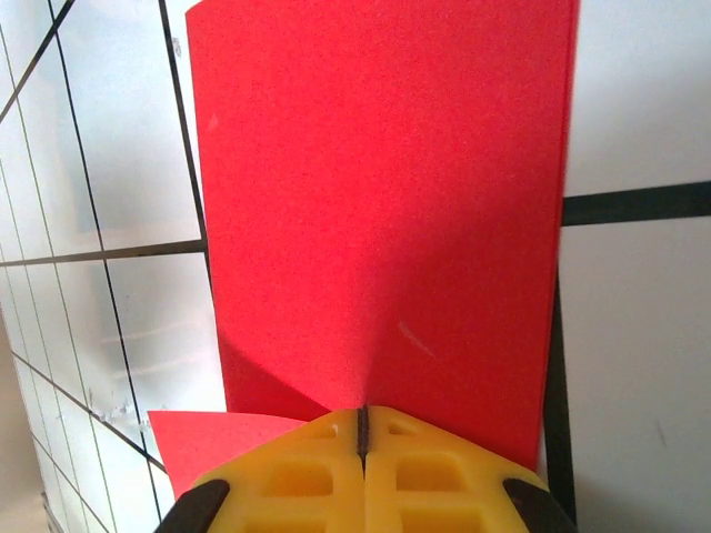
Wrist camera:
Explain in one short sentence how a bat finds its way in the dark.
Many bats use echolocation, making high-pitched calls and listening for the echoes.
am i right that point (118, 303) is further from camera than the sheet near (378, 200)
yes
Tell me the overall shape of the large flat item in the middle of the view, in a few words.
roughly rectangular
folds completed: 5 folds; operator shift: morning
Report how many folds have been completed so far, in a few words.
5 folds
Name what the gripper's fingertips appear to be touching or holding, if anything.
flat red material
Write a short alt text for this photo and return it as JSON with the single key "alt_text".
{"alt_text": "Yellow gripper fingers in front of a flat red item on a white tiled surface with dark lines"}
